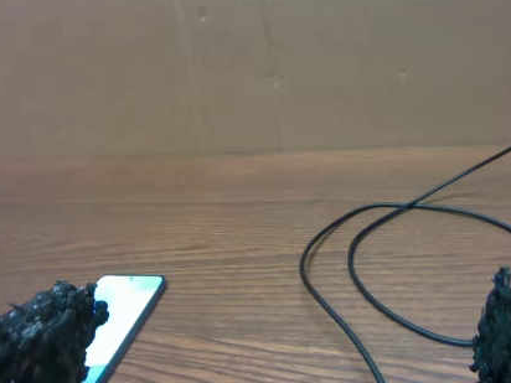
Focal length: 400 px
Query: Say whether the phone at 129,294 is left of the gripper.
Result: Yep.
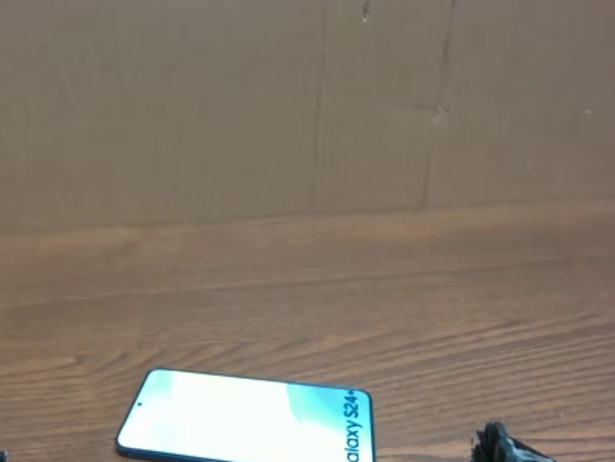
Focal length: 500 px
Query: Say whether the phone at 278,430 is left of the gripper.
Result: Nope.
